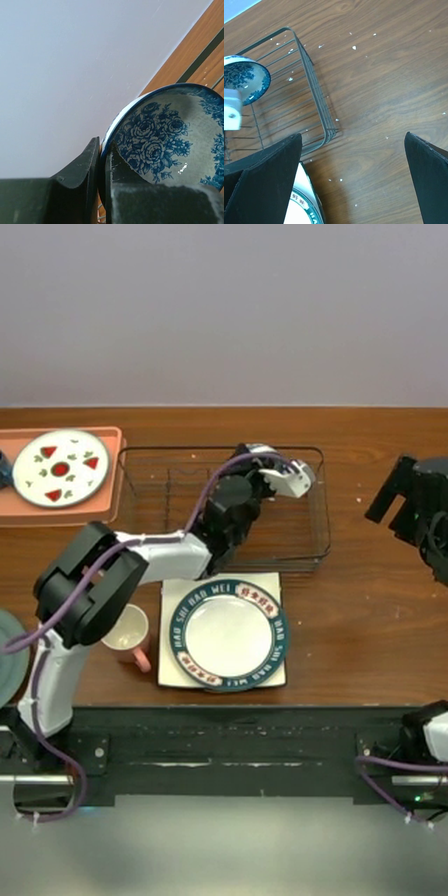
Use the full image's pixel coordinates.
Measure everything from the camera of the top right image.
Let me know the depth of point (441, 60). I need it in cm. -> 37.4
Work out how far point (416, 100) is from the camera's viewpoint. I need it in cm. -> 38.2
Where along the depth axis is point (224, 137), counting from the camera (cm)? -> 29.7
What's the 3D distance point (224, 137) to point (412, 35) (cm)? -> 41.8
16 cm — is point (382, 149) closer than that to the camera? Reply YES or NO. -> NO.
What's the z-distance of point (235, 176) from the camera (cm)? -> 7.2
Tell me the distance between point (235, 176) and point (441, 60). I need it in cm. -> 42.3
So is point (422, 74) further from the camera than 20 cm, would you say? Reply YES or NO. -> YES.
